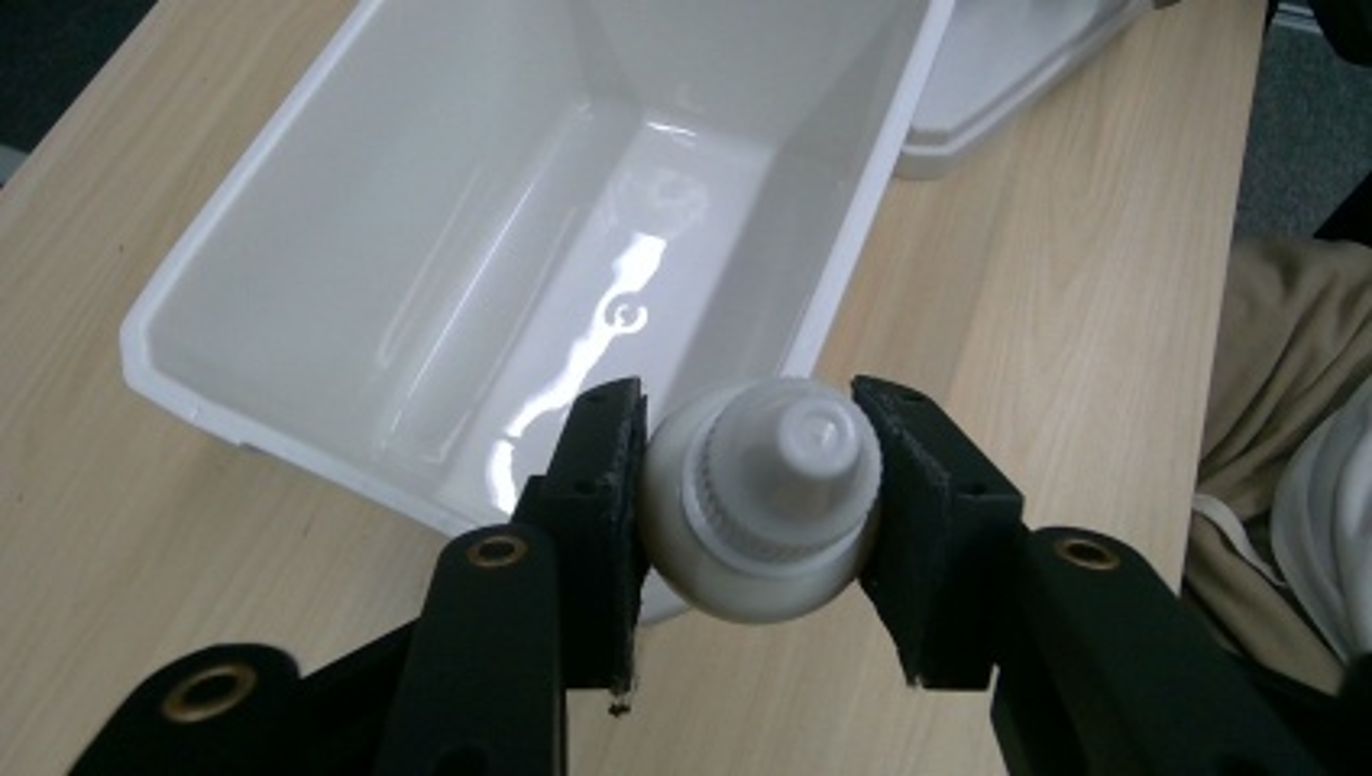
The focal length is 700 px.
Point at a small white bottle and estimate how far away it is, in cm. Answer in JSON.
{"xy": [765, 457], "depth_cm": 7.7}
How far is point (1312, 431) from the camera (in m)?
0.38
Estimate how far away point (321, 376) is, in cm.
27.1
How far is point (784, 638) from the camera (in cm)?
27.8
